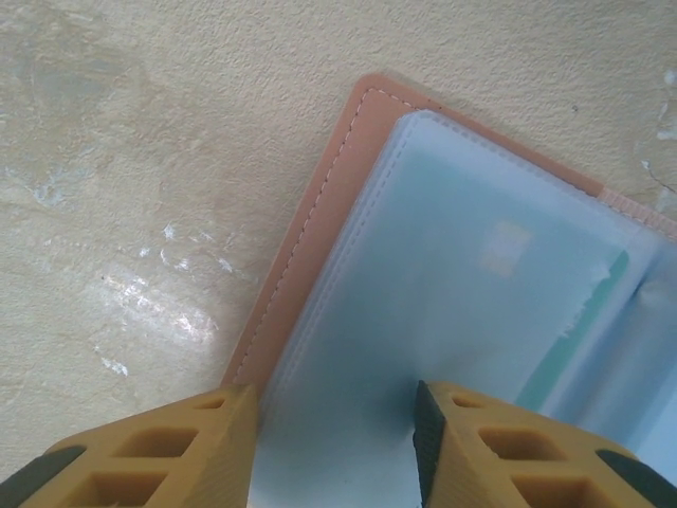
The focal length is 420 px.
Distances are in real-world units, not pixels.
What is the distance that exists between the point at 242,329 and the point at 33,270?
53 millimetres

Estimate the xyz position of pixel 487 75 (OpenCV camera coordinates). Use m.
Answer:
(0.033, -0.039, 0.091)

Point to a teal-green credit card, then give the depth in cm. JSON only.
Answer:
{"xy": [577, 339], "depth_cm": 9.2}

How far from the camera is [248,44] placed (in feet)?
0.301

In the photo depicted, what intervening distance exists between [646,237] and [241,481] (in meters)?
0.100

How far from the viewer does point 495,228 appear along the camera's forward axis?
0.292 ft

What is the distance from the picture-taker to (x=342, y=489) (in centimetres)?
9.8

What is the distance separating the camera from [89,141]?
0.096 metres

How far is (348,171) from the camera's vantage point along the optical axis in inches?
3.72

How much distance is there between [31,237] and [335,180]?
2.96 inches

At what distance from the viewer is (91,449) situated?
64mm

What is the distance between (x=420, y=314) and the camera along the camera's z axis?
9.2 centimetres

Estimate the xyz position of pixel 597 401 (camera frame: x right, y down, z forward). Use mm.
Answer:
(59, 34, 94)

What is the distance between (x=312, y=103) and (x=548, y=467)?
8.1cm

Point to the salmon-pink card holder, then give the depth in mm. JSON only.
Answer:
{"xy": [307, 222], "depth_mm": 97}

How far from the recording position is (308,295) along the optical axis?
9.8 cm
